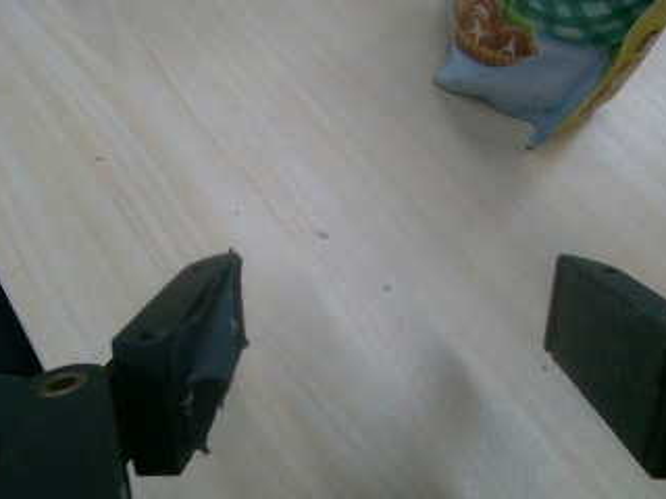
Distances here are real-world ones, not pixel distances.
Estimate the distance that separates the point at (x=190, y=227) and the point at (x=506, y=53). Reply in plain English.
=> It's about 116 mm.
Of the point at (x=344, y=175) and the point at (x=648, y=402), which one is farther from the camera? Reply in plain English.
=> That would be the point at (x=344, y=175).
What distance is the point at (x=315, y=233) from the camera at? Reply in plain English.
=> Close to 145 mm.
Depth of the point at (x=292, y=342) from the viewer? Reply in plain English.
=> Roughly 129 mm from the viewpoint.
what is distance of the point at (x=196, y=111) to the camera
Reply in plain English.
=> Roughly 162 mm.
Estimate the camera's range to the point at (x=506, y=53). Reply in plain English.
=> Somewhere near 144 mm.
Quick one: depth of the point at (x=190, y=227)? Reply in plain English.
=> Roughly 142 mm from the viewpoint.
